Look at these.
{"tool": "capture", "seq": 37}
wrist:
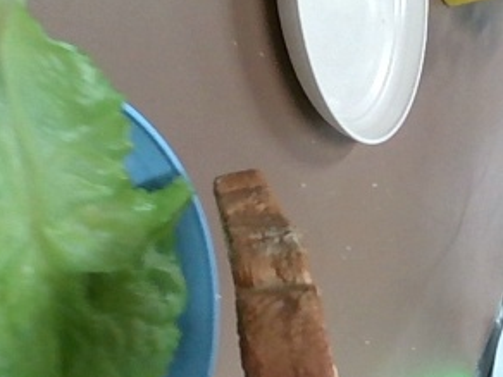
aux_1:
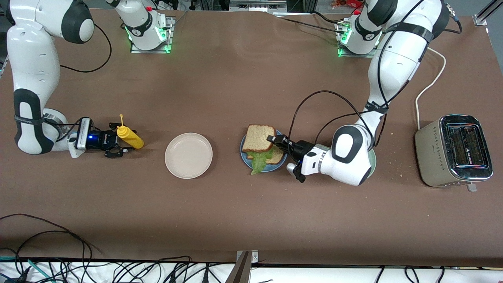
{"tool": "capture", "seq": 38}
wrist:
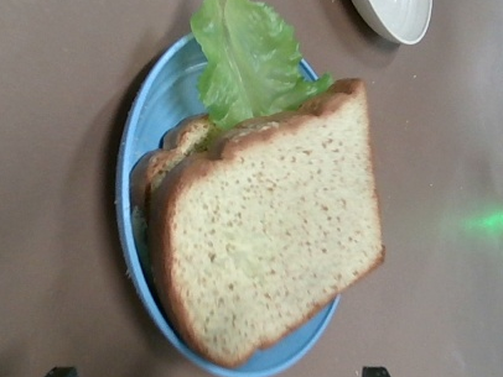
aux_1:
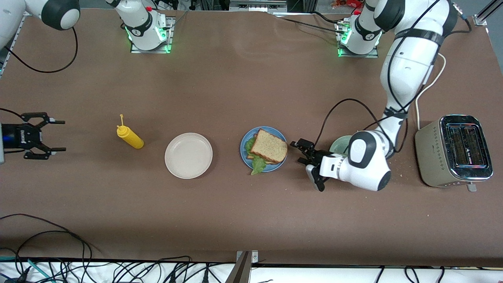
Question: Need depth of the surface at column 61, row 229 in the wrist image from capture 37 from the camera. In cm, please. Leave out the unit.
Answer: 22.8

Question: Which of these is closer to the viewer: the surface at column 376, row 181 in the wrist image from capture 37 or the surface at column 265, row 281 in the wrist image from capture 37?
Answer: surface at column 265, row 281 in the wrist image from capture 37

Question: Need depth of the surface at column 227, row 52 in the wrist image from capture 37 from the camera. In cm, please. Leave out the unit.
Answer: 36.1

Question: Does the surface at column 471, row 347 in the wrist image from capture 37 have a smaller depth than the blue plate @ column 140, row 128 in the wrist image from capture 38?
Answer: No.

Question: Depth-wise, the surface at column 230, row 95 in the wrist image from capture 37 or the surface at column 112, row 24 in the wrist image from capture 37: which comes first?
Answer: surface at column 112, row 24 in the wrist image from capture 37

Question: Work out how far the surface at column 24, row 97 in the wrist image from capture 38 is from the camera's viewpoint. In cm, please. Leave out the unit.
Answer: 20.3

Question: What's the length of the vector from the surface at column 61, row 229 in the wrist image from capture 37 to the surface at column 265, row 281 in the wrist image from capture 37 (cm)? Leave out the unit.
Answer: 11.1

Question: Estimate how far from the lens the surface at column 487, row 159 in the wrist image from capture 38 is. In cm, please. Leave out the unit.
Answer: 75.9

